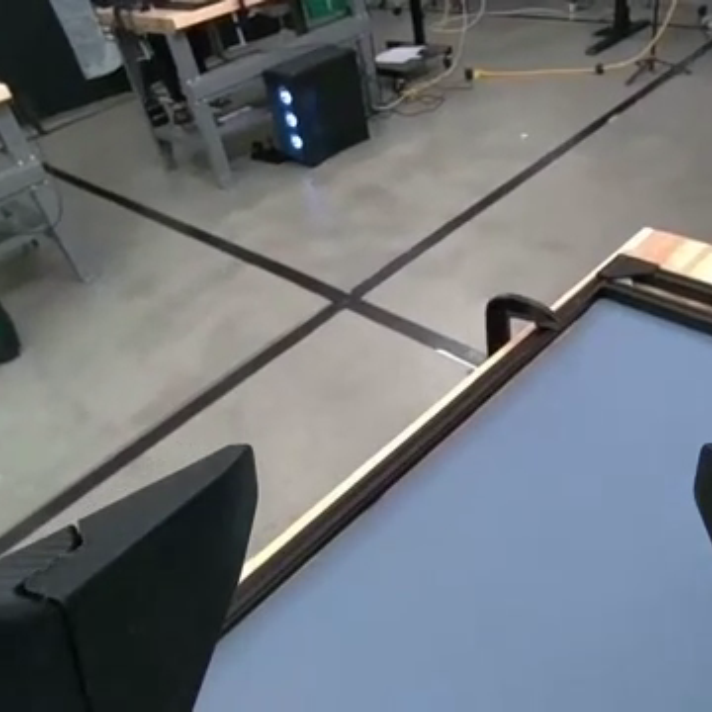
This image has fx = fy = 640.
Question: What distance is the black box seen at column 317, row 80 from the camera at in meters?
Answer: approximately 3.23 meters

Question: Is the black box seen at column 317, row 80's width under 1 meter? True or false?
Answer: true

